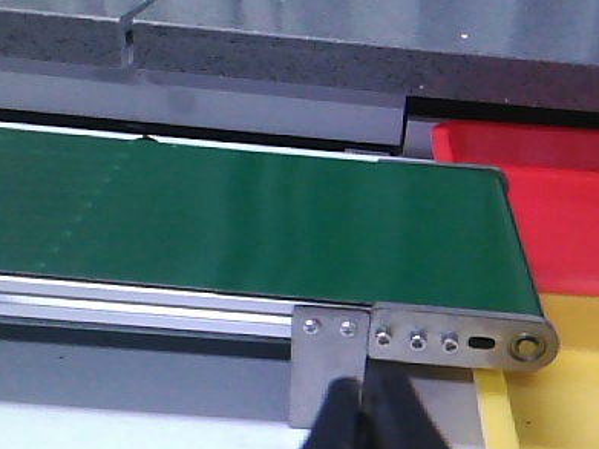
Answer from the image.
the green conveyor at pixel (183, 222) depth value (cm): 37.8
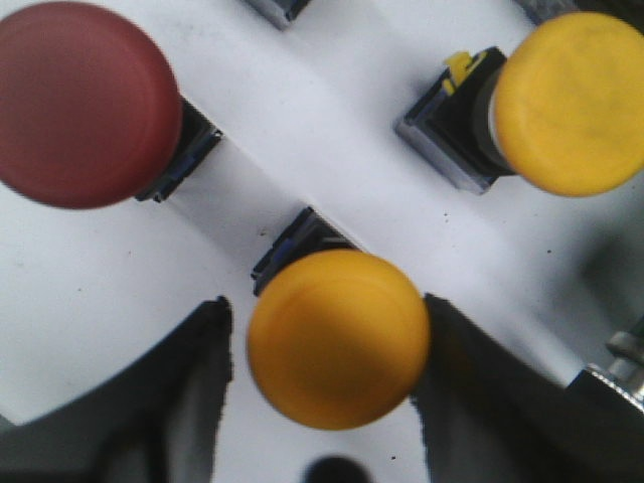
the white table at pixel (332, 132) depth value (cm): 17.5
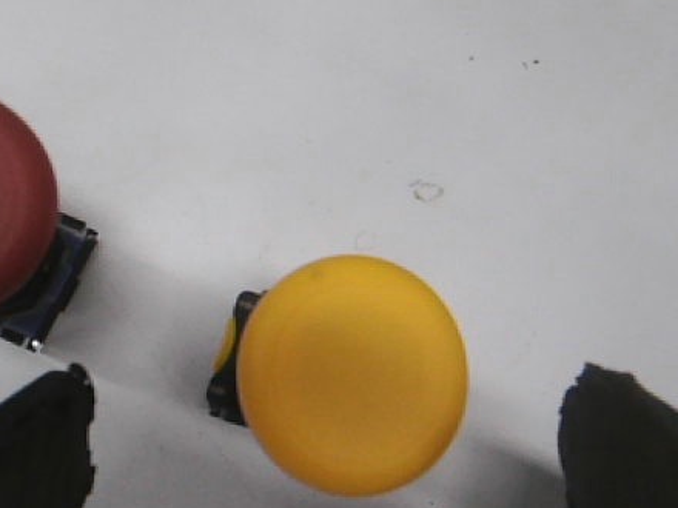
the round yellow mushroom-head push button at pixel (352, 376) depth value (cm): 12.4
